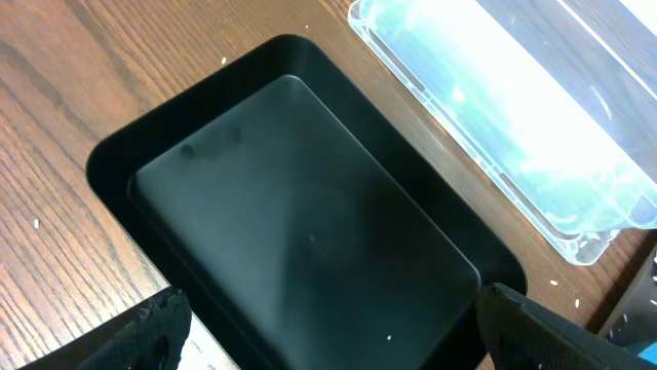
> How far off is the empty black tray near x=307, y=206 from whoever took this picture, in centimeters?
It's 26.2 cm away.
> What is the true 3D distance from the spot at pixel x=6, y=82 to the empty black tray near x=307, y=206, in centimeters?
approx 24.3 cm
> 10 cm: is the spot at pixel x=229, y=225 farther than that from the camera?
Yes.
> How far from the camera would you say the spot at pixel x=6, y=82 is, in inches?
Estimated at 9.7 in.
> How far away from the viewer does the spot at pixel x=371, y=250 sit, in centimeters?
26.1 cm.
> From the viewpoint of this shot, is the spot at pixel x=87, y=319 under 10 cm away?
No.
